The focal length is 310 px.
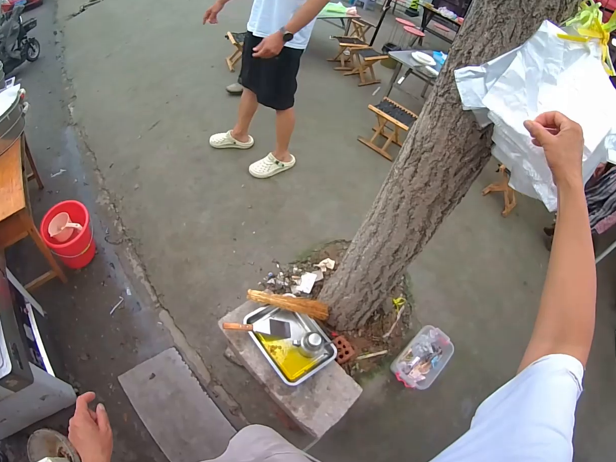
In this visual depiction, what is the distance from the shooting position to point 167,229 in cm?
173.9

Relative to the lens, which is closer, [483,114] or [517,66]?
[517,66]

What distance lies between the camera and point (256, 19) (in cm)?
115.0

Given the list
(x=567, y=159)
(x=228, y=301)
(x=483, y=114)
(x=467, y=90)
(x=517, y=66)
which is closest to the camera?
(x=567, y=159)

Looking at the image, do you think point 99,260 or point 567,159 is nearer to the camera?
point 567,159

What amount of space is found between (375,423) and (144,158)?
2178 millimetres

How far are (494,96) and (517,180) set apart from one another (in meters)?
0.22

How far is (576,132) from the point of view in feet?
0.98

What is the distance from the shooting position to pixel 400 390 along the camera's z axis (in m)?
1.31

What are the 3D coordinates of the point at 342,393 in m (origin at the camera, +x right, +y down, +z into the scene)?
(0.135, 0.668, 1.153)

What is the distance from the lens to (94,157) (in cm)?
193.1

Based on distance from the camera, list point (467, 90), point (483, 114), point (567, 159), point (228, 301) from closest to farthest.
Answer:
point (567, 159), point (467, 90), point (483, 114), point (228, 301)

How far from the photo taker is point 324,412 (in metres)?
1.08

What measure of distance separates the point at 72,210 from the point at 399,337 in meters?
1.86

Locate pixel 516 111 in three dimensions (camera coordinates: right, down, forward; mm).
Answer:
(353, -198, 411)

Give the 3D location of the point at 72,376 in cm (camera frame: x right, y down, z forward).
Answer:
(-115.3, 72.9, 107.0)

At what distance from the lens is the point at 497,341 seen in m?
1.40

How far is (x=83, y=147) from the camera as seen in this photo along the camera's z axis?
1993 mm

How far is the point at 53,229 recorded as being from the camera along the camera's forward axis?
128.5cm

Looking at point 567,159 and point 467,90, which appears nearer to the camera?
point 567,159

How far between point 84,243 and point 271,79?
1.32m

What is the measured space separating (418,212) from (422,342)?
32.24 inches

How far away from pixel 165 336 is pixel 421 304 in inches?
52.81
